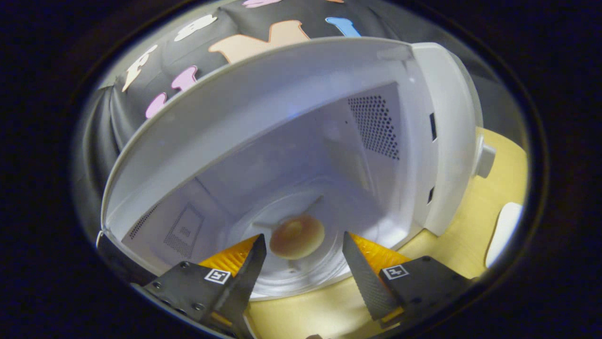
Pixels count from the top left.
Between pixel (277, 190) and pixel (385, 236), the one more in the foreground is pixel (385, 236).
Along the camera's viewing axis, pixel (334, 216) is 20.6 cm out.
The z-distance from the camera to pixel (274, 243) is 18.3 cm.
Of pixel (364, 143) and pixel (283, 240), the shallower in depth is pixel (364, 143).
